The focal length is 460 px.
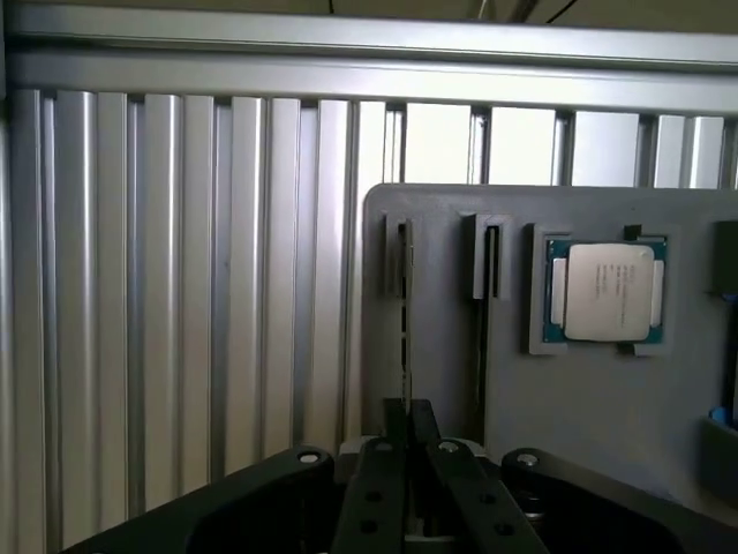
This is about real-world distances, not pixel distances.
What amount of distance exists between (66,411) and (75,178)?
109mm

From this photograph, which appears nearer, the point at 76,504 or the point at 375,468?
the point at 375,468

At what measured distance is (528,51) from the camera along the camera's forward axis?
0.21 metres

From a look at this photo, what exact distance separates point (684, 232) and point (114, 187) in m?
0.26

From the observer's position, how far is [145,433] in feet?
0.70

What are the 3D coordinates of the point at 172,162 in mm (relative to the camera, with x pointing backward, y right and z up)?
(-207, -90, 55)

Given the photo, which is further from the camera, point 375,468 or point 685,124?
point 685,124

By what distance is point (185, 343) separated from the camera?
0.21 meters

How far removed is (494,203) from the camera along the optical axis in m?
0.20

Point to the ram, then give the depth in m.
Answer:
(406, 312), 0.201 m

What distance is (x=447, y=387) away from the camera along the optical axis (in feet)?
0.68

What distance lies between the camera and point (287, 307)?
212 millimetres

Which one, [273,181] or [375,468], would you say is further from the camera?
[273,181]

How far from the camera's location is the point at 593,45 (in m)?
0.21

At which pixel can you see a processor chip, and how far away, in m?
[607,289], 0.193 m

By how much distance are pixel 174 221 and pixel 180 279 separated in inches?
1.07

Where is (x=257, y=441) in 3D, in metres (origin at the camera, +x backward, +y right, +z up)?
(-0.215, -0.053, -0.076)

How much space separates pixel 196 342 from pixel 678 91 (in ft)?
0.83

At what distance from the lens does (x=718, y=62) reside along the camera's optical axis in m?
0.21
